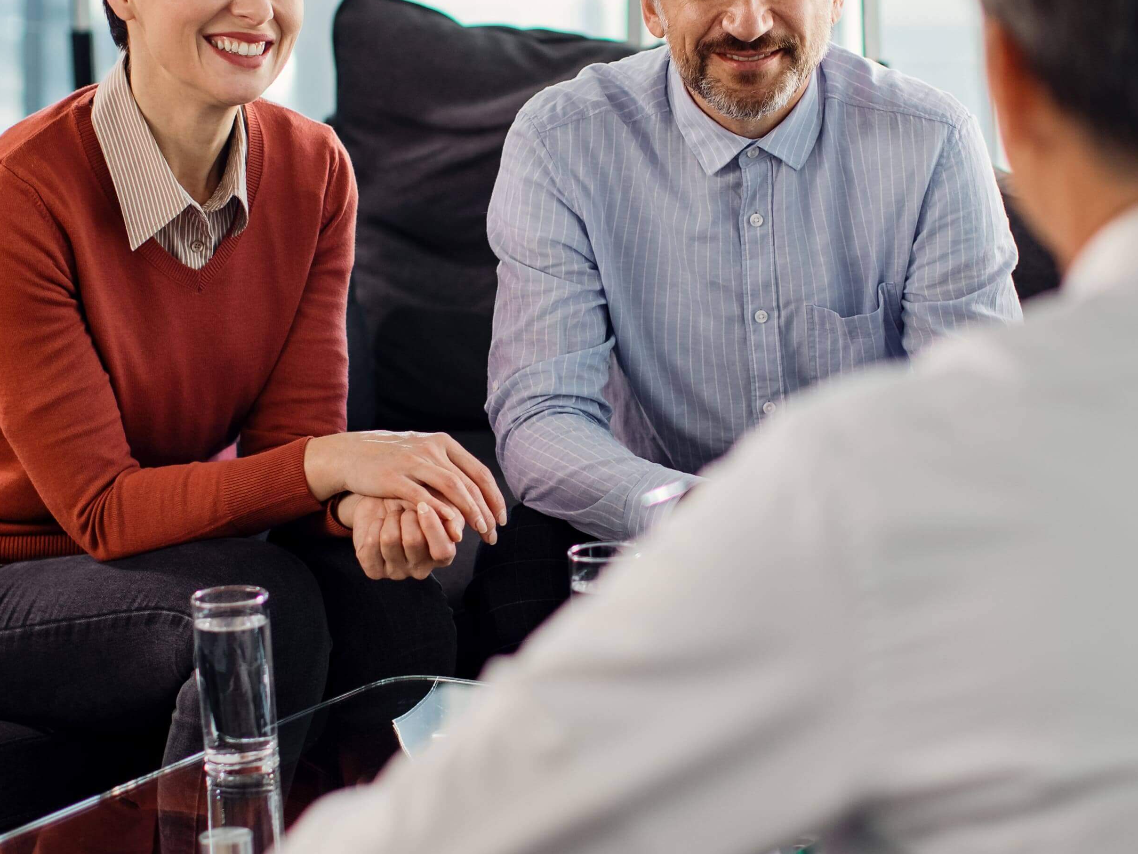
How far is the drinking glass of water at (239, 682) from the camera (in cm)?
152.3
